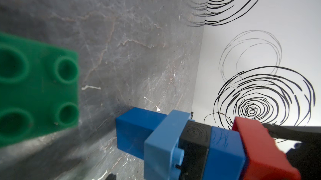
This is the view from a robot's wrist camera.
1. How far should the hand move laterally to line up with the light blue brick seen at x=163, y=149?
1.0 centimetres right
